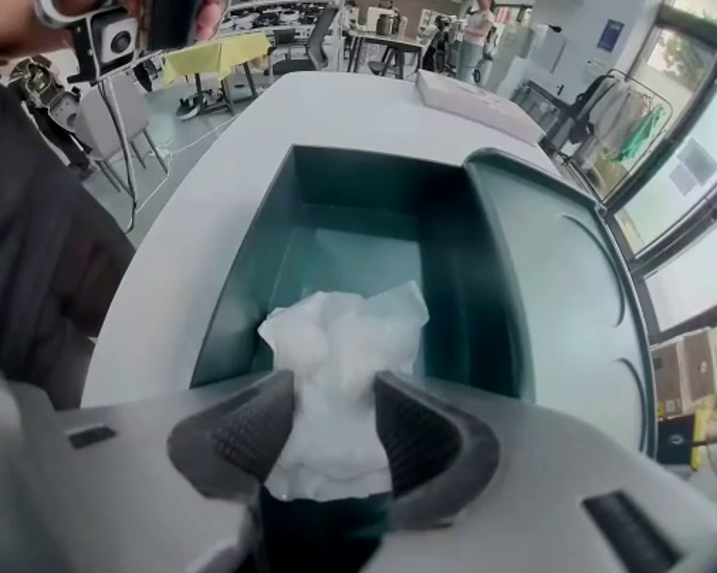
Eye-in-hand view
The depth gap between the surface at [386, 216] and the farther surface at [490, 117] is 0.14 m.
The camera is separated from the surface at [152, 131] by 1.28 m.
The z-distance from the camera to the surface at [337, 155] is 0.14 m.
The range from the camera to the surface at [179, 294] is 0.13 m.
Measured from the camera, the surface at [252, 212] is 0.17 m away.
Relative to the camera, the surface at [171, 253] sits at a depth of 0.14 m.
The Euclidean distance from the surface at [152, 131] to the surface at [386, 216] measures 2.85 m.
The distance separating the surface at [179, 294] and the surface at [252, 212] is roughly 0.09 m.
